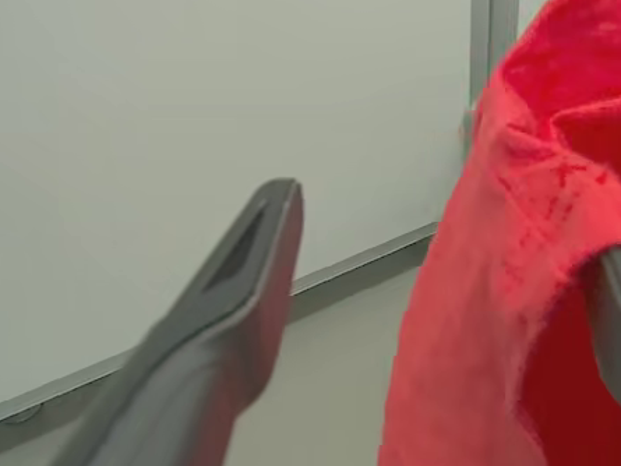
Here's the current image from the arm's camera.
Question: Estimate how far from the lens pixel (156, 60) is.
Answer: About 627mm.

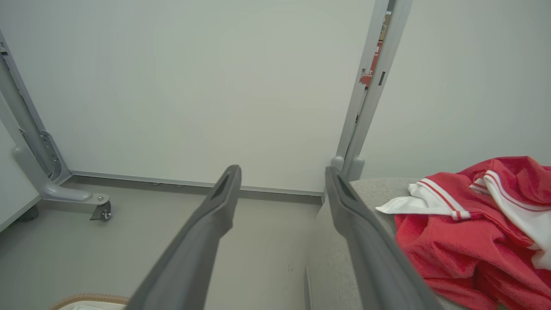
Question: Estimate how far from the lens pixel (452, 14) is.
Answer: About 478mm.

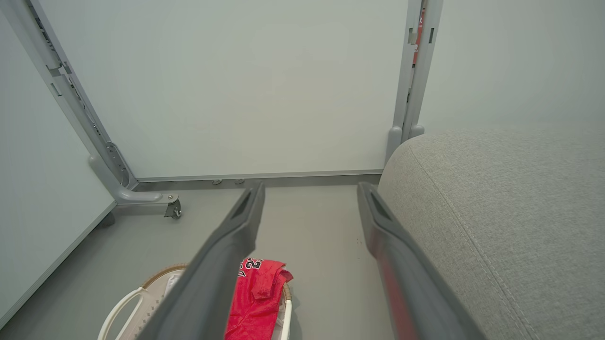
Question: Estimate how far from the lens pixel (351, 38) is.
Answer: About 599mm.

